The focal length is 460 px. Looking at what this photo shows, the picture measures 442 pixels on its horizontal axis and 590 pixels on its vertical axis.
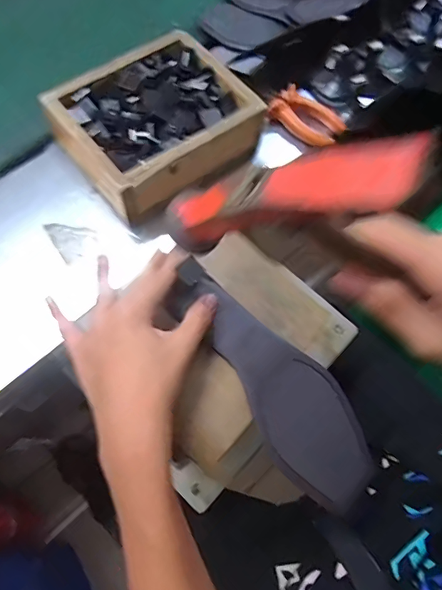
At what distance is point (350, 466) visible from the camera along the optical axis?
1.201 ft

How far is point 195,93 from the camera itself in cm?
48.1

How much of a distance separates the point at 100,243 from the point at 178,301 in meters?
0.12

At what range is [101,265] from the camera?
0.41 m

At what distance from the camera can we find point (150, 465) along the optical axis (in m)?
0.30

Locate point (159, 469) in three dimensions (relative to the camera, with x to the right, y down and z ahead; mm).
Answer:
(-41, 117, 306)

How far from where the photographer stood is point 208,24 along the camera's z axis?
62.0 centimetres

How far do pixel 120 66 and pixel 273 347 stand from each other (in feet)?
1.11

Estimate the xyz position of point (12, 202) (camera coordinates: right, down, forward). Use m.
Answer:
(-0.219, -0.097, 0.482)

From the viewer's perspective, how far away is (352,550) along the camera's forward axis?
14.78 inches

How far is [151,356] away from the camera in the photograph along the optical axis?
1.073ft

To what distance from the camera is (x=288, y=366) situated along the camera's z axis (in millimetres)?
386

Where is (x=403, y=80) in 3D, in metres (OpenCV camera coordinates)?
(0.221, -0.259, 0.553)

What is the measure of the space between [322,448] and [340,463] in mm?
18

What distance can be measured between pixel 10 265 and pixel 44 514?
723 millimetres

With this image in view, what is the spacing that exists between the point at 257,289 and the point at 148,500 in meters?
0.20

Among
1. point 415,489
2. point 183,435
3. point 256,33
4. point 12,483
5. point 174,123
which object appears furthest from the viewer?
point 12,483

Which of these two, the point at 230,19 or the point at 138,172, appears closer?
the point at 138,172

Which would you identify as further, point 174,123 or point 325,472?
point 174,123

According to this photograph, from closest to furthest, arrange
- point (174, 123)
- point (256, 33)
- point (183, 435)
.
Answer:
1. point (183, 435)
2. point (174, 123)
3. point (256, 33)

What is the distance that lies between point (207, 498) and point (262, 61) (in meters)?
0.52

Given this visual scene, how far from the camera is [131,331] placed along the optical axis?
33.2cm
